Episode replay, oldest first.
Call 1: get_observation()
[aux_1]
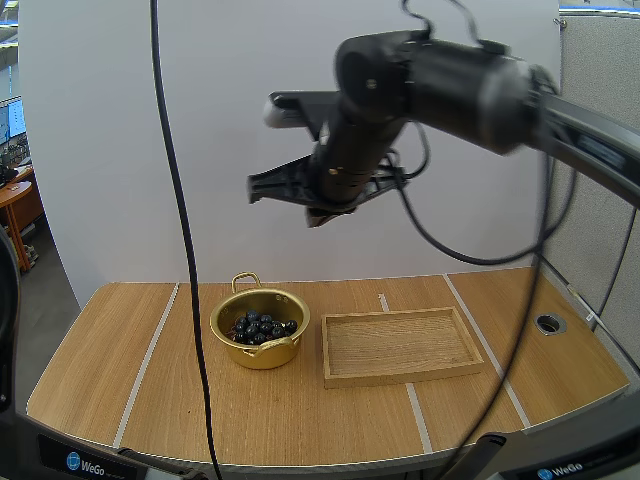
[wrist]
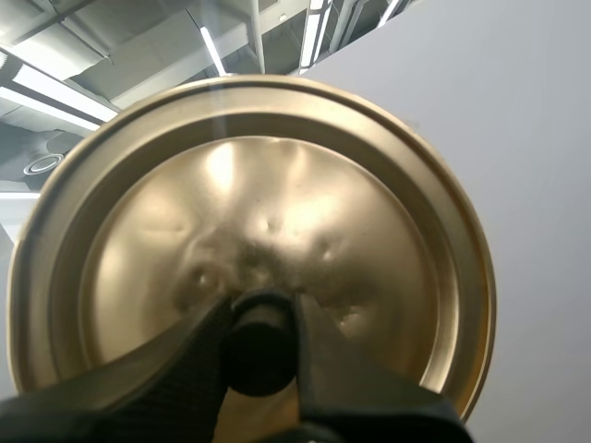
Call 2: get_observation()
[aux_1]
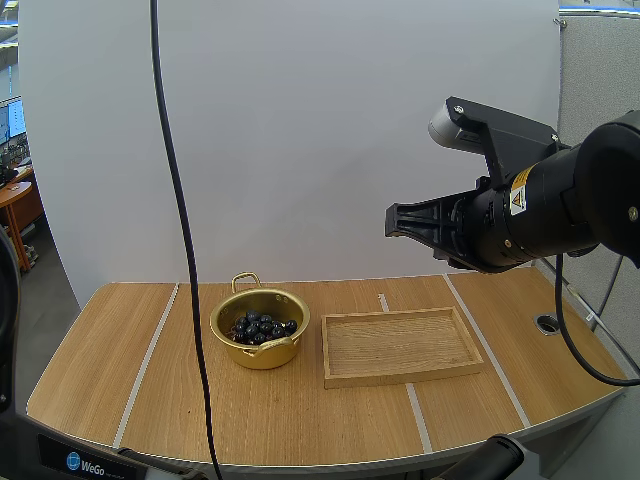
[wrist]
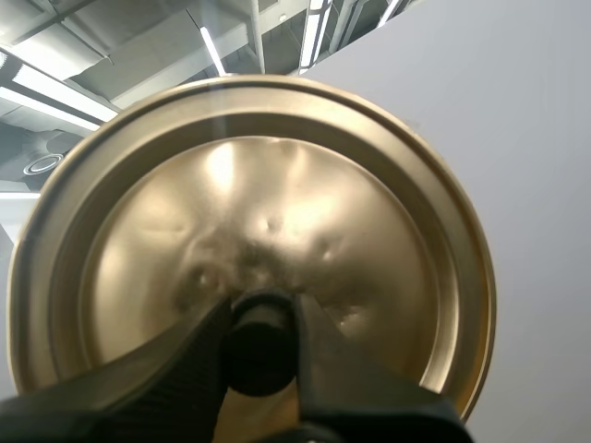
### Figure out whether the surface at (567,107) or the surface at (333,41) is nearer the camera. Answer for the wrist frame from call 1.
the surface at (567,107)

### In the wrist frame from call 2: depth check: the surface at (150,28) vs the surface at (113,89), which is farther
the surface at (113,89)

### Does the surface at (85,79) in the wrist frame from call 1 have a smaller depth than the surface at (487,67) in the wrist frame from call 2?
no

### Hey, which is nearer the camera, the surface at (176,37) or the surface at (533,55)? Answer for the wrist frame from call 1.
the surface at (533,55)

